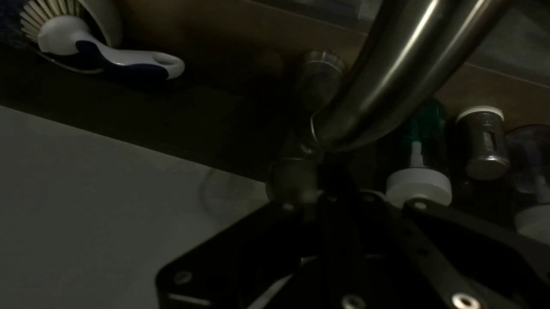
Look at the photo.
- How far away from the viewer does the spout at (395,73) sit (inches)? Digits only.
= 4.6
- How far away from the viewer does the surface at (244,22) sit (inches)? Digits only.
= 12.8
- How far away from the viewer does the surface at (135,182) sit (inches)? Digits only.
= 14.1
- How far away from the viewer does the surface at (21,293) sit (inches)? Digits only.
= 11.5
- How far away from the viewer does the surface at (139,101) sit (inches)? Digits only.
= 15.4
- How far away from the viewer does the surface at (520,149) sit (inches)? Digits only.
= 13.8
